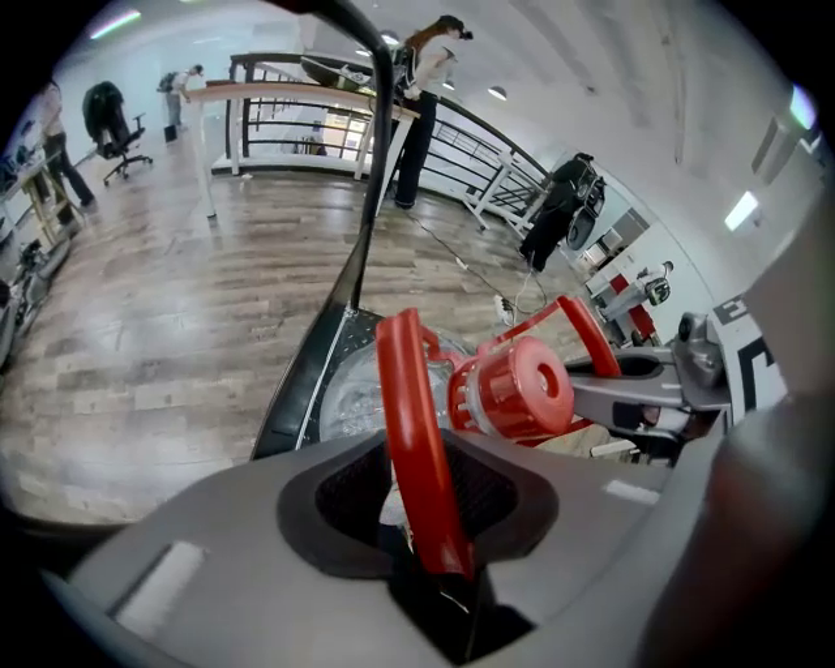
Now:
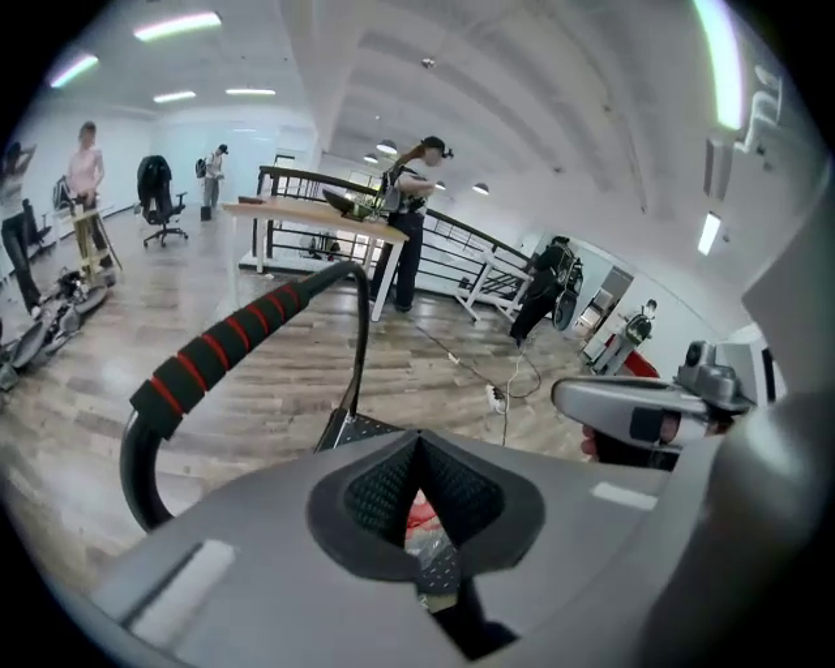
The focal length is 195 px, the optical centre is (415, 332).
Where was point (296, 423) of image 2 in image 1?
[287, 326]
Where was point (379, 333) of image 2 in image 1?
[378, 229]
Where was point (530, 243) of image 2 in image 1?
[547, 160]
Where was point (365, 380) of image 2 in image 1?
[366, 278]
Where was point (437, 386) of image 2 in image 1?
[444, 290]
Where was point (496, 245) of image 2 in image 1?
[514, 150]
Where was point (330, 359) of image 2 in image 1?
[323, 255]
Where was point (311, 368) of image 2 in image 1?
[300, 266]
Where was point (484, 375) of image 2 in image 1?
[493, 284]
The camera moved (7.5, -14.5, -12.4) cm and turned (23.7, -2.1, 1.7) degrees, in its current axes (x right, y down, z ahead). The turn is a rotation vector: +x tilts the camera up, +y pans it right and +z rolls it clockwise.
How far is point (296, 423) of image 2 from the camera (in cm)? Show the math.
In image 1: (287, 326)
Lens distortion: too large to triangulate
Depth ≈ 79.2 cm
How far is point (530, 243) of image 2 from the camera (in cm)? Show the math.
In image 1: (547, 160)
Lens distortion: too large to triangulate
Depth ≈ 502.2 cm
